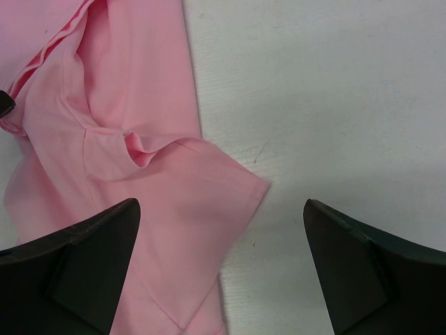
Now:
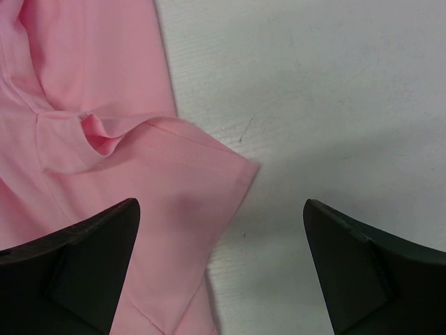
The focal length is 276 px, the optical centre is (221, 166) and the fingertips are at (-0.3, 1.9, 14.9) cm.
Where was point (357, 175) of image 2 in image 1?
[355, 197]
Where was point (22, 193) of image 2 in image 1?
[66, 195]
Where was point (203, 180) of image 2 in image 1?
[221, 193]
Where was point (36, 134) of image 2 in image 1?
[84, 146]
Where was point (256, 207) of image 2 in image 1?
[266, 220]
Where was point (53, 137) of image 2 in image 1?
[98, 149]
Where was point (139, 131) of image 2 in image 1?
[170, 148]
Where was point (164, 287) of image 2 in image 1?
[180, 285]
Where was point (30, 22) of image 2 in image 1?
[85, 55]
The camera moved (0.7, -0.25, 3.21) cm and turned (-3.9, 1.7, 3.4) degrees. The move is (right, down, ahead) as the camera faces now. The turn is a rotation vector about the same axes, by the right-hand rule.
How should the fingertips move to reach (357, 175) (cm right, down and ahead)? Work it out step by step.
In image 1: (355, 197)
Lens distortion: small, but the parallax is too slight for a reliable depth
Estimated depth ≈ 18.9 cm
Right of the camera = (x - centre x) × depth / focal length = (357 - 221) × 18.9 / 276 = 9.3 cm
Down from the camera = (y - centre y) × depth / focal length = (175 - 166) × 18.9 / 276 = 0.6 cm
Offset = (right, down, depth) - fingertips = (9.3, 0.6, 18.9) - (-0.3, 1.9, 14.9) = (9.6, -1.3, 4.0) cm
Would the fingertips close on that exact spot? no
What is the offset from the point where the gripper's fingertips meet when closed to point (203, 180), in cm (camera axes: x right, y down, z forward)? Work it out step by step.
In image 1: (221, 193)
Lens distortion: small
Corrected for the turn = (221, 193) rotated by (3.9, -1.7, -3.4) degrees = (214, 174)
Shift in x = 214 - 203 = 11 px
Pixels from centre = 214 - 221 = -7 px
Depth = (focal length × move right - pixels from centre × move ahead) / shift = (276 × 0.7 - (-7) × 3.21) / 11 = (193.2 - (-22.47)) / 11 = 215.67 / 11 = 19.6 cm
Right of the camera = (x - centre x) × depth / focal length = (203 - 221) × 19.6 / 276 = -1.3 cm
Down from the camera = (y - centre y) × depth / focal length = (180 - 166) × 19.6 / 276 = 1.0 cm
Offset = (right, down, depth) - fingertips = (-1.3, 1.0, 19.6) - (-0.3, 1.9, 14.9) = (-1.0, -0.9, 4.7) cm
Would the fingertips close on that exact spot? no
